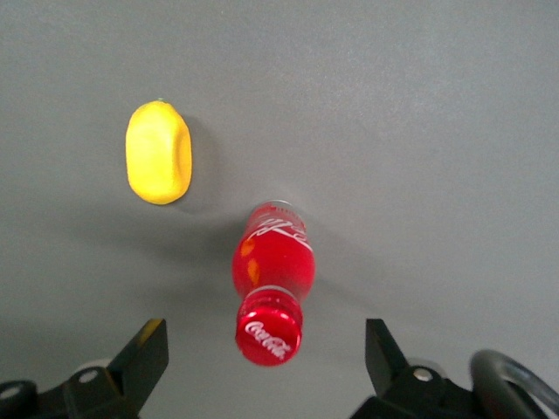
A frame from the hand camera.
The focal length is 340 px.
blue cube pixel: No blue cube in this image
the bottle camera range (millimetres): 165
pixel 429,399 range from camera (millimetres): 84
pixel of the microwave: Not in frame
